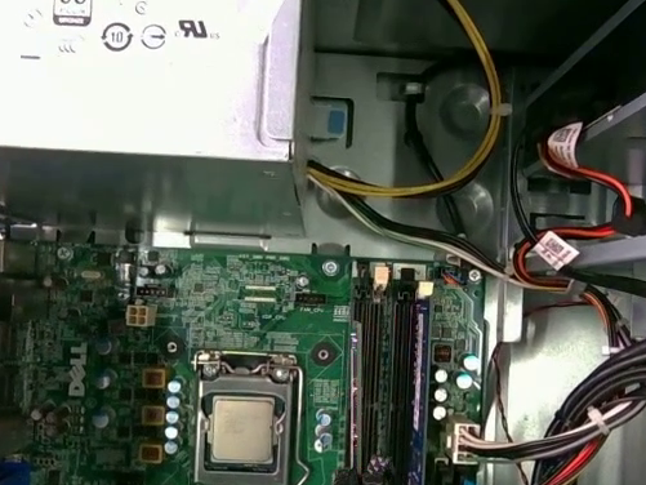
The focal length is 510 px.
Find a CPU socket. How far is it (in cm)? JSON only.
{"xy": [250, 394], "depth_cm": 25.0}
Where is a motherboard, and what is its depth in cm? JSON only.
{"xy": [199, 387], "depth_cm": 24.8}
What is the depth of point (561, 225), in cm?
26.5
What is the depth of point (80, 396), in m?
0.252
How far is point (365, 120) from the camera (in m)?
0.269
